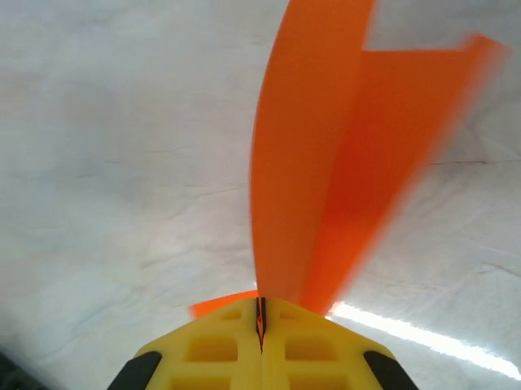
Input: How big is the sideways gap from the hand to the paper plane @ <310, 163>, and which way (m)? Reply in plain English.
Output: The off-center distance of the paper plane @ <310, 163> from the gripper centerline is 0.026 meters right.
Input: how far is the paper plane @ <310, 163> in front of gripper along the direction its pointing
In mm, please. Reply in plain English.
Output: For the fingertips to be even with the paper plane @ <310, 163>, the arm must advance 93 millimeters.
